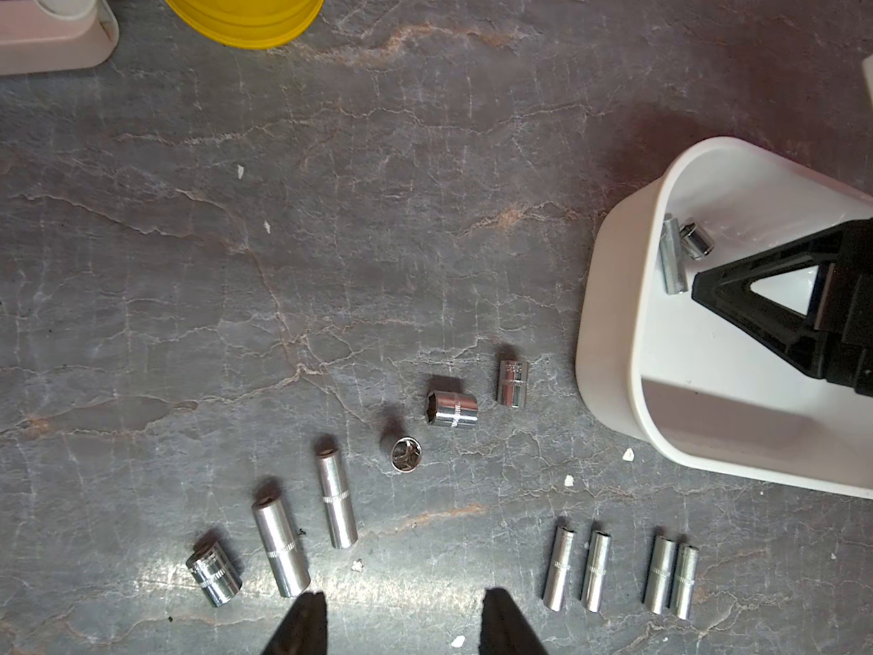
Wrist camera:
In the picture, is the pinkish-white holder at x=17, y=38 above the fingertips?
yes
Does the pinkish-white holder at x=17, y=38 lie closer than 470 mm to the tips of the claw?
yes
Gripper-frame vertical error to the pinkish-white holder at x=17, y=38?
up 121 mm
